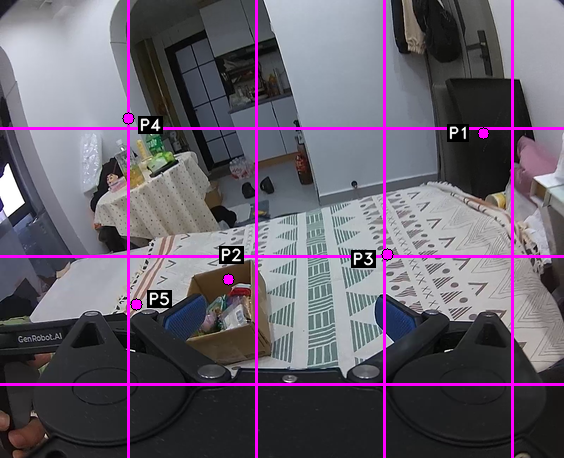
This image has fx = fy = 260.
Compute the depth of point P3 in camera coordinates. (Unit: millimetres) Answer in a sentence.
Measured from the camera, point P3 is 612 mm away.
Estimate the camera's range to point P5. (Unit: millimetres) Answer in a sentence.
Relative to the camera, point P5 sits at a depth of 720 mm.
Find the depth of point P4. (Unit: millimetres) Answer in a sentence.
Point P4 appears at a camera distance of 1579 mm.
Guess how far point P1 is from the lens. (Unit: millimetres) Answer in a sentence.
From the viewpoint of this photo, point P1 is 643 mm away.
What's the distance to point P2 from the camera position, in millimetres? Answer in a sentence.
Along the camera's viewing axis, point P2 is 593 mm out.
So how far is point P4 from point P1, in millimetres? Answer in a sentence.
A string stretched from point P4 to point P1 would measure 2147 mm.
